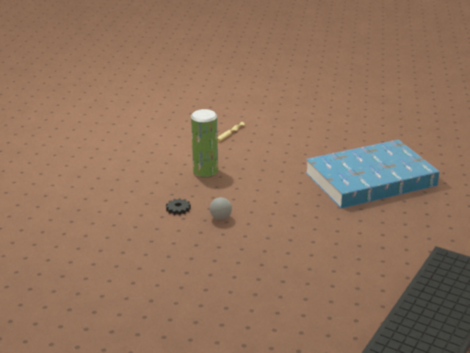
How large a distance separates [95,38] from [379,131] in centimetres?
96.9

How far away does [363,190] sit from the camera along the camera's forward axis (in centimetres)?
154.9

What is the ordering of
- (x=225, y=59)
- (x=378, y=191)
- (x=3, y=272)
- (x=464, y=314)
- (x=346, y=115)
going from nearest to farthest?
(x=464, y=314) < (x=3, y=272) < (x=378, y=191) < (x=346, y=115) < (x=225, y=59)

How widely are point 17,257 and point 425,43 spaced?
1402 millimetres

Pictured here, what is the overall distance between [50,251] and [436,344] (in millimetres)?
685

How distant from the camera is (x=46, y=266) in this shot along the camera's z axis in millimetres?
1394

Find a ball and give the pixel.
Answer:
(220, 209)

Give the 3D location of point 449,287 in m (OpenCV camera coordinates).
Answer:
(0.351, 0.180, 1.308)

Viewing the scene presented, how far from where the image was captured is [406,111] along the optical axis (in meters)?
1.93

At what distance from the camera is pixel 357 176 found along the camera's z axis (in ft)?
5.22

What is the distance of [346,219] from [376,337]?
0.35 meters

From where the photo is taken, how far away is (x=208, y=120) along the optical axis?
1591 mm

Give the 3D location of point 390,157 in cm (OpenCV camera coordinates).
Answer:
(32.2, -4.0, 166.0)

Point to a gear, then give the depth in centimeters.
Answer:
(178, 207), 154.1 centimeters

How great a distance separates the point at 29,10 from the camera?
2.61m

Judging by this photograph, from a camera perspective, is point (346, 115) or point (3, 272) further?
point (346, 115)

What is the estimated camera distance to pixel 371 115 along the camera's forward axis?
6.266ft

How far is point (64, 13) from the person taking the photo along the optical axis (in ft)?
8.46
